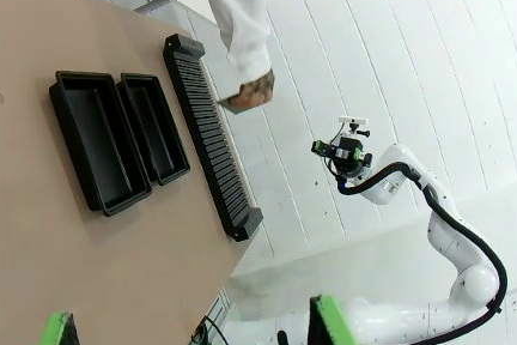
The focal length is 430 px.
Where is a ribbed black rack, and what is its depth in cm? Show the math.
Pixel: (239, 218)
Opposite edges: (177, 35), (248, 237)
Apparent span = sqrt((248 - 177)^2 + (237 - 35)^2) = 214 px
Actual span ≈ 47.1 cm
Depth = focal length * actual span / apparent span = 430 * 47.1 / 214 = 94.6 cm
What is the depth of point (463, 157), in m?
1.808
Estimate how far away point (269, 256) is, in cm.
219.2
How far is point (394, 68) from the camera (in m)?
1.846
